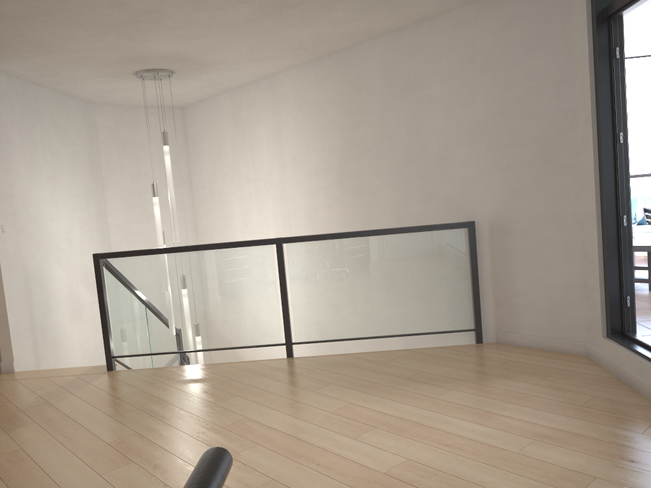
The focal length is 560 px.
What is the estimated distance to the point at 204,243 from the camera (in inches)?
309

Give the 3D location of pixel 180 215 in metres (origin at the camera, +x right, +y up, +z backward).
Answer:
(-2.01, 0.39, -7.82)

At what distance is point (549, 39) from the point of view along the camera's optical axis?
3.97 metres

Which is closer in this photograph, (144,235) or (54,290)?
(54,290)

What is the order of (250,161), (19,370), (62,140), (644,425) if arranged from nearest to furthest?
1. (644,425)
2. (19,370)
3. (62,140)
4. (250,161)

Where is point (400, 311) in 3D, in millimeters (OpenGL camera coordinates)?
(613, -556, -4626)

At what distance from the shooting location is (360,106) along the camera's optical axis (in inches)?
212

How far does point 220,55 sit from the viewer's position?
5279mm

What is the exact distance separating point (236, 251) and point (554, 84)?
2.72 meters

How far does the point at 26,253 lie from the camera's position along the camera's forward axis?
533 cm

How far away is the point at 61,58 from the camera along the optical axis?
4.90m

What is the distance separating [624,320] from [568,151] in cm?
121

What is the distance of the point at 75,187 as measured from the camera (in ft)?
21.0

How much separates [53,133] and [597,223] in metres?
5.32

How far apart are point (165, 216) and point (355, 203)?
3.23m

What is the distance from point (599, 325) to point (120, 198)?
18.9 feet

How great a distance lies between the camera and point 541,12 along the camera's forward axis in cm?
399

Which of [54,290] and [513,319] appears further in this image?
[54,290]

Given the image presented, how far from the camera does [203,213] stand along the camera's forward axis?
25.5ft

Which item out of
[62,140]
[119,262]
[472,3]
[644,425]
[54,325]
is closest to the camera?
[644,425]

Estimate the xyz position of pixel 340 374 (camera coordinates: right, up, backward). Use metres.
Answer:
(0.11, -0.96, -4.13)

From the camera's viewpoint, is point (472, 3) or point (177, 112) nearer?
point (472, 3)

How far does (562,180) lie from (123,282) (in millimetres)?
3544
